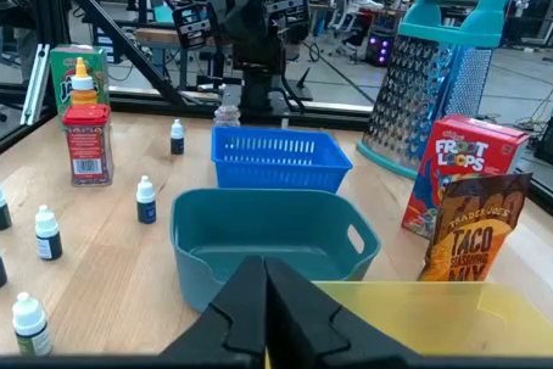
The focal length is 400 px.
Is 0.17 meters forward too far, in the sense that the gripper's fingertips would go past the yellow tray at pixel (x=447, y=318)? Yep
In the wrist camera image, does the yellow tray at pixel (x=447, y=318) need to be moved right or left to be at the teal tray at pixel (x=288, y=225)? Left
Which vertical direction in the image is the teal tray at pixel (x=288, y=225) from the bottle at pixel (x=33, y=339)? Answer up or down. Up
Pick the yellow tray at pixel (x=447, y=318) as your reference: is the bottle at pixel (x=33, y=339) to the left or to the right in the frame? Left
